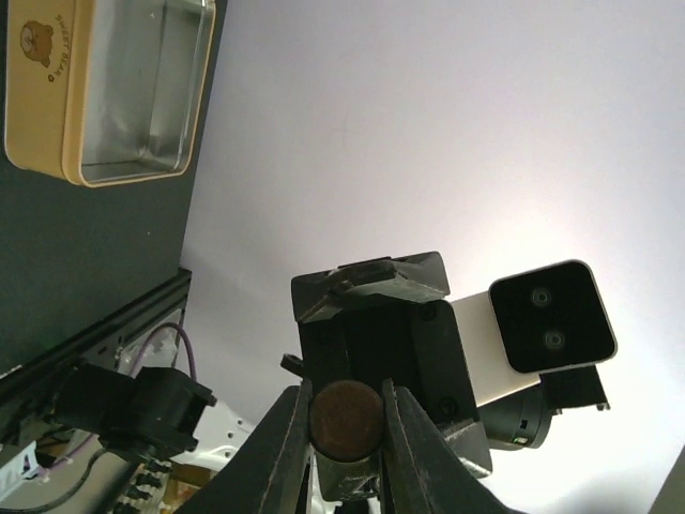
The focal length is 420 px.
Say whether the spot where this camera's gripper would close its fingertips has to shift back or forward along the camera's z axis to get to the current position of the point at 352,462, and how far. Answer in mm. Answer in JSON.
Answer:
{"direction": "back", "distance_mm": 19}

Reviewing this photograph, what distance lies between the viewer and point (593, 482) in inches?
30.91

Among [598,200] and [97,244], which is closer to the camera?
[97,244]

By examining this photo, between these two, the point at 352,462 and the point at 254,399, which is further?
the point at 254,399

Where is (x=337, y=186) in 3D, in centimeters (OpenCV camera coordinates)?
(-1.1, -11.7, 67.8)

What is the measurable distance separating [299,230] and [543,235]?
39.7 centimetres

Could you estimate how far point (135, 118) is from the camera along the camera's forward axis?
1.415 ft

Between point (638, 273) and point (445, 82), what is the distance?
1.438ft

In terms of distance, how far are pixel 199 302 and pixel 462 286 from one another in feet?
1.503

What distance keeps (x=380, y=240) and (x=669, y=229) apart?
457mm

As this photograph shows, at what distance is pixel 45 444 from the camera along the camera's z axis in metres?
0.441

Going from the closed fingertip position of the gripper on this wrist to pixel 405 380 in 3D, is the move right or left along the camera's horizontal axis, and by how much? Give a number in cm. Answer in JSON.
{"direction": "right", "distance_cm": 2.5}

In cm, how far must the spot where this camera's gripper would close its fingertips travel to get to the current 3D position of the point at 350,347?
9.0

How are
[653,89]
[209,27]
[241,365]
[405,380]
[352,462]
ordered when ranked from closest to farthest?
[352,462]
[405,380]
[209,27]
[653,89]
[241,365]

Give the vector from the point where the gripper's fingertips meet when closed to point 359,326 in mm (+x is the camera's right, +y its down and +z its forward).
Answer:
(6, -3, 92)

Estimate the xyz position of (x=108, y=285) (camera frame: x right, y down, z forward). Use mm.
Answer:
(-271, 30, 478)

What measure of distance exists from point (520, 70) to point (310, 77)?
315 millimetres

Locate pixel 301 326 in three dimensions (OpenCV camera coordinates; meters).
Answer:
(-0.019, 0.029, 0.186)

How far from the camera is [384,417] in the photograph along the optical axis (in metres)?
0.078

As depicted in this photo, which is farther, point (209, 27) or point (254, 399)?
point (254, 399)

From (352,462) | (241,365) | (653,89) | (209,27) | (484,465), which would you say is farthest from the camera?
(241,365)

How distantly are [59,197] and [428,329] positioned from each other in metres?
0.347

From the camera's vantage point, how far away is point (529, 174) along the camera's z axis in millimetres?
651

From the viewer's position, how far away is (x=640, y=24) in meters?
0.590

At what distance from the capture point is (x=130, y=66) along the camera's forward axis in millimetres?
400

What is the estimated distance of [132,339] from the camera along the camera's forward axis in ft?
1.844

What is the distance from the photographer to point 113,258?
47.5cm
